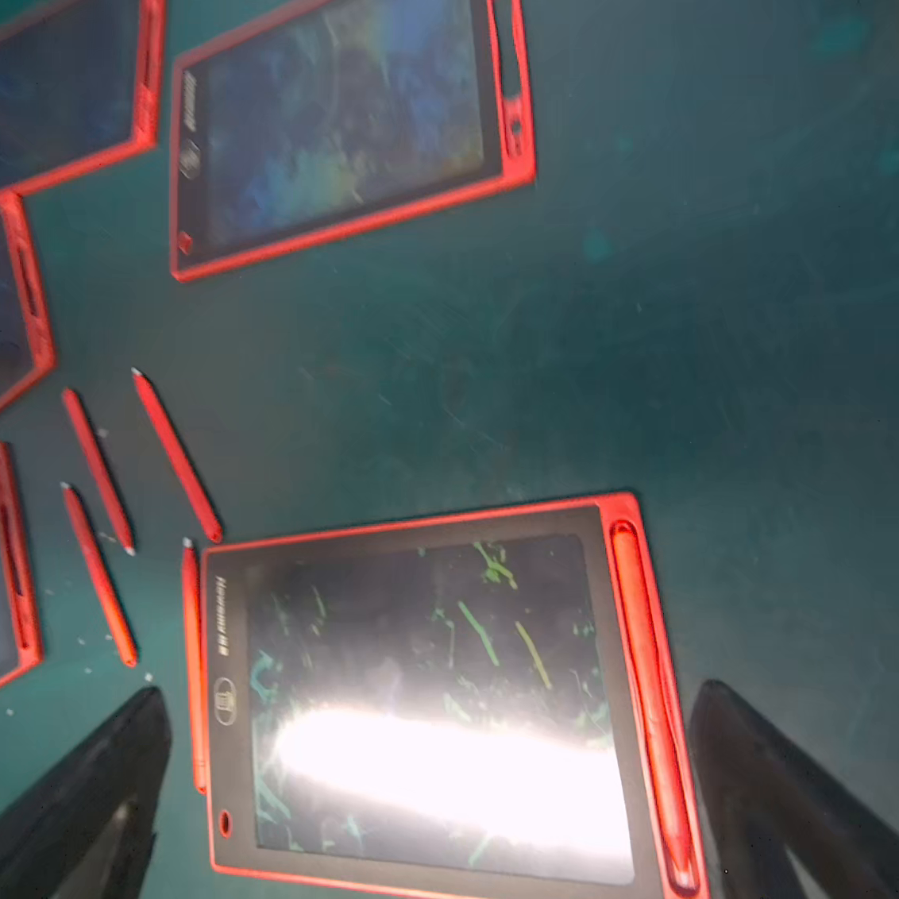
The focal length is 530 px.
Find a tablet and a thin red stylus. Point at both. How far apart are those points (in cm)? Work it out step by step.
Tablet: at (356, 109), depth ~ 30.1 cm
Thin red stylus: at (70, 398), depth ~ 35.2 cm
Offset across the image ~ 24.5 cm
Depth offset = 35.2 - 30.1 = 5.1 cm
Distance = sqrt(offset across the image**2 + depth offset**2) = sqrt(24.5**2 + 5.1**2) = 25.0 cm
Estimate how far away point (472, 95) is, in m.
0.275
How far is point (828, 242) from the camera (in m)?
0.208
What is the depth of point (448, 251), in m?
0.269
